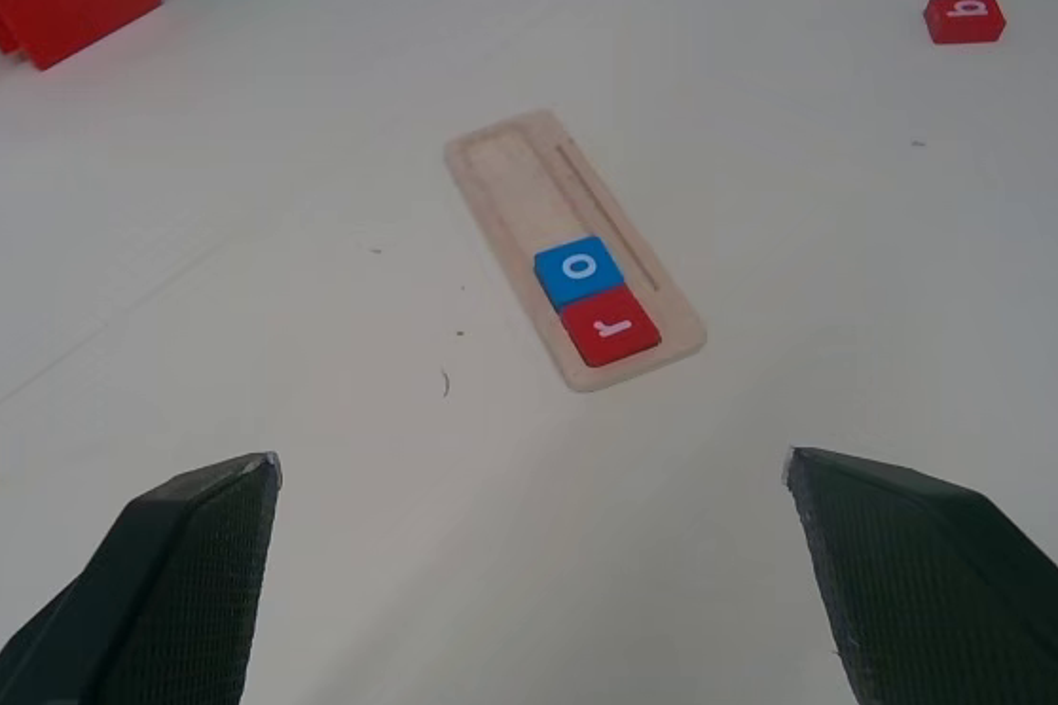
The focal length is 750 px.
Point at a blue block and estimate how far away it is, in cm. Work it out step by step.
Location: (579, 270)
Opposite edges: (542, 284), (611, 256)
Apparent size = sqrt((611 - 542)**2 + (284 - 256)**2) = 74 px
Actual size ~ 3.2 cm
Depth = focal length * actual size / apparent size = 750 * 3.2 / 74 = 32.4 cm
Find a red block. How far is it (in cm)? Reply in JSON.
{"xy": [971, 16], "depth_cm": 36.3}
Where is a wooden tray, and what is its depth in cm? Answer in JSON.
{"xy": [533, 190], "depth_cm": 35.4}
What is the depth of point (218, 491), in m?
0.083
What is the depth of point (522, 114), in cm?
38.6
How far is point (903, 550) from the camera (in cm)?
7.7
